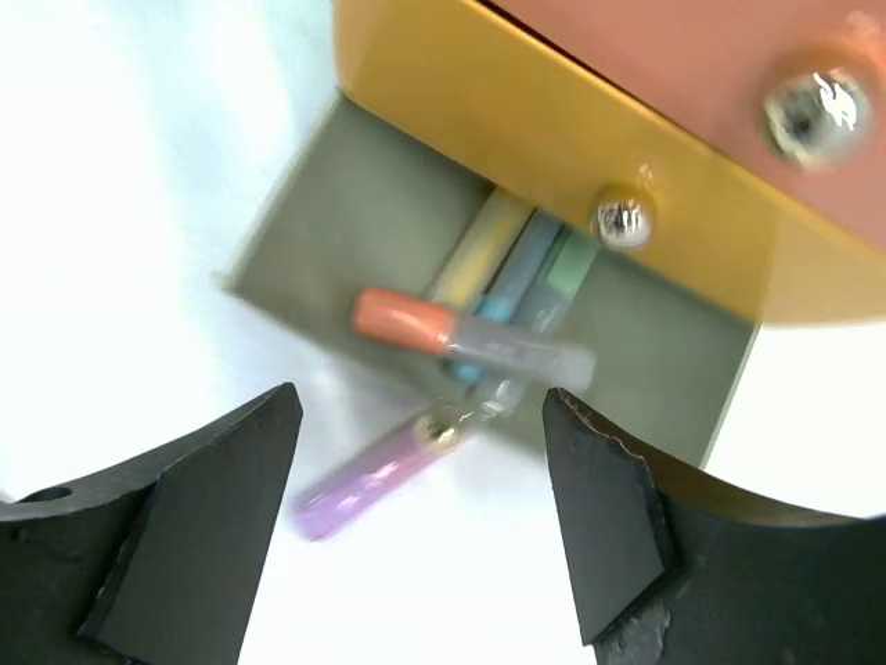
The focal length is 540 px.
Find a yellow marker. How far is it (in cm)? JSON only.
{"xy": [463, 280], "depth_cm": 27.3}
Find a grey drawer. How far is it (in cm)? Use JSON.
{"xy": [374, 208], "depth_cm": 24.9}
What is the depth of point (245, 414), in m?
0.119
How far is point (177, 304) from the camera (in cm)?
27.2
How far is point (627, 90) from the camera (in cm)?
15.0
